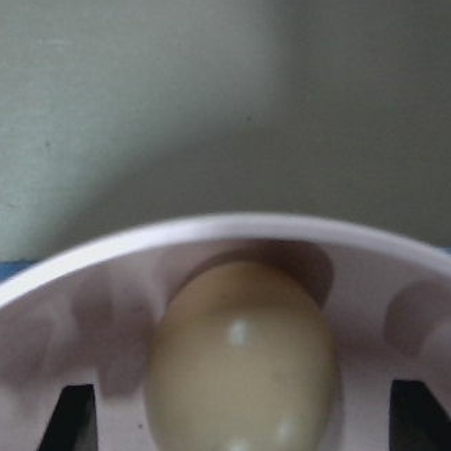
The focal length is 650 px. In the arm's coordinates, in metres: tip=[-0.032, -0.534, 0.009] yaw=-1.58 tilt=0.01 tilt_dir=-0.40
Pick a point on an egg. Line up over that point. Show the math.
Egg: pixel (240, 384)
Spot straight below the gripper: (240, 413)
Gap right in the picture ≈ -0.001 m
Gap up in the picture ≈ 0.017 m
Picture right, in the arm's axes = (cos(yaw), sin(yaw)) = (cos(-1.58), sin(-1.58)) = (-0.009, -1.000)
Picture up, in the arm's axes = (-sin(yaw), cos(yaw)) = (1.000, -0.009)
Move = gap right × picture right + gap up × picture up = -0.001 × (-0.009, -1.000) + 0.017 × (1.000, -0.009) = (0.017, 0.001) m
Target = tip + move = (-0.032, -0.534) + (0.017, 0.001) = (-0.015, -0.533) m
Distance to move = √(0.017² + 0.001²) = 0.017 m
Lined up before the move (within 0.02 m)? 0.017 < 0.02, so yes
